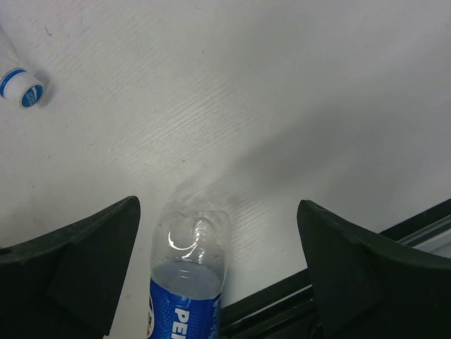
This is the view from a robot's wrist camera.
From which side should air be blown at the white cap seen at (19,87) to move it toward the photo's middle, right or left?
left
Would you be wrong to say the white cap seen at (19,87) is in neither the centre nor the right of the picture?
no
